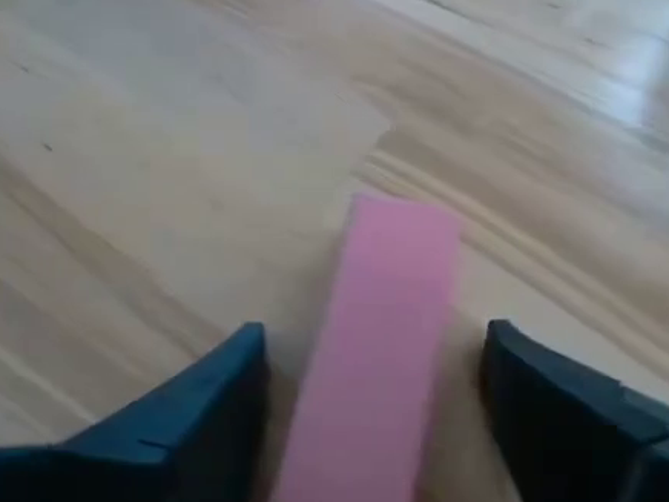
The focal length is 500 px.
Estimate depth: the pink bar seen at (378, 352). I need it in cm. 9.5 cm
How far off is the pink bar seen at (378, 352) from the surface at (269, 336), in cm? 2.3 cm
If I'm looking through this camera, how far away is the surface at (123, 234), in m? 0.112 m
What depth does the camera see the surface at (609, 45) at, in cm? 13.9 cm
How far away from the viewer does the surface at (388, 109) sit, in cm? 12.8 cm
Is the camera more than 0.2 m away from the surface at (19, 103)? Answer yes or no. No
